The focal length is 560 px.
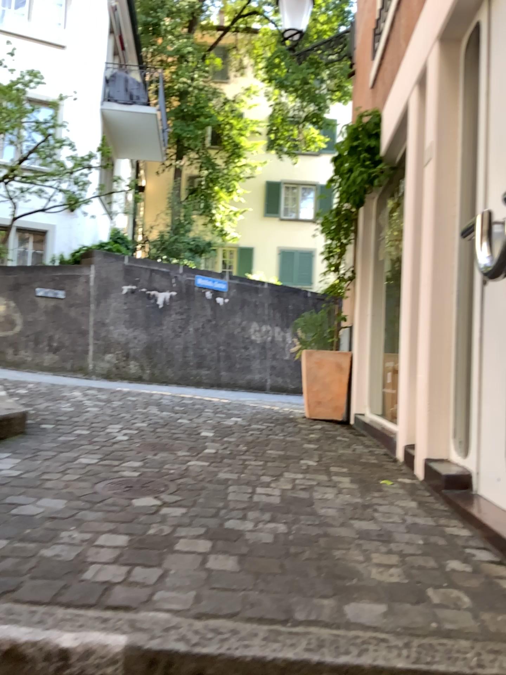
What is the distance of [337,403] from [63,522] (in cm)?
357

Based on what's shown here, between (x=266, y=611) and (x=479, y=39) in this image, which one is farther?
(x=479, y=39)

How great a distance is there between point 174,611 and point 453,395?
1686mm

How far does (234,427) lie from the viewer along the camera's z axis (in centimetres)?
369

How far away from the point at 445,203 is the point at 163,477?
1.75 metres

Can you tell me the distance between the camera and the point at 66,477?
2166 millimetres

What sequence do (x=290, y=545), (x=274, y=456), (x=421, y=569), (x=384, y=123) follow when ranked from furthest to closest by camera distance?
(x=384, y=123), (x=274, y=456), (x=290, y=545), (x=421, y=569)

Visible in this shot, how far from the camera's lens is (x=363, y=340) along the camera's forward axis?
16.2 ft

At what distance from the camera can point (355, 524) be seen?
5.81 ft

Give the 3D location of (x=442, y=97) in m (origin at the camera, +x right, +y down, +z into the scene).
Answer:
(0.87, -1.09, 2.56)

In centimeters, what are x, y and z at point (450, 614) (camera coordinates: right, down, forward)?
(42, 60, 119)

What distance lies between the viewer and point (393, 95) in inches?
141

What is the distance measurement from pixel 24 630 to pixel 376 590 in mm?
761

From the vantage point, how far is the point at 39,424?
10.7ft

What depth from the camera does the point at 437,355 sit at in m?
2.56

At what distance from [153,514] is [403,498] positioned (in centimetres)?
97

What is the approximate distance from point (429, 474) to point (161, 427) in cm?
175

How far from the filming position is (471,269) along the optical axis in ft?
7.63

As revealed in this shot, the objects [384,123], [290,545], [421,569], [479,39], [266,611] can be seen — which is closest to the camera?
[266,611]

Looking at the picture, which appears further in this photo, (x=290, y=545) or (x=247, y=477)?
(x=247, y=477)

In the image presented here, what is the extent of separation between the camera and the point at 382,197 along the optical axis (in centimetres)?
477

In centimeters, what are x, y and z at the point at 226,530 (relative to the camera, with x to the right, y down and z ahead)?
(-8, 58, 166)
